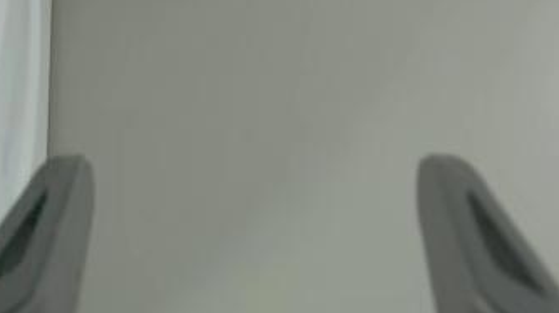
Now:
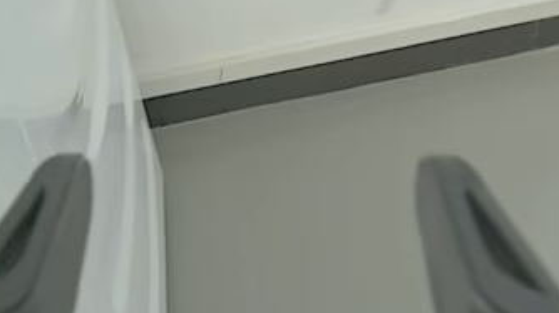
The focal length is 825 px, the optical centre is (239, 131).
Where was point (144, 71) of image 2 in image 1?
out of view
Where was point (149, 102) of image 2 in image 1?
out of view
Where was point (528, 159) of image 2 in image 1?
out of view
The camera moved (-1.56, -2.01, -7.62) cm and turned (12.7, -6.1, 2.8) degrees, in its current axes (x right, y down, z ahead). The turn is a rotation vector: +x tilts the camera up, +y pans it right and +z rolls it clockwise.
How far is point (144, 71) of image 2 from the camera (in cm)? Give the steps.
Same point in image 1: out of view, so can't triangulate
Estimated depth ≈ 103.4 cm
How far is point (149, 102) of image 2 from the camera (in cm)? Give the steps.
Same point in image 1: out of view, so can't triangulate
Estimated depth ≈ 105.6 cm
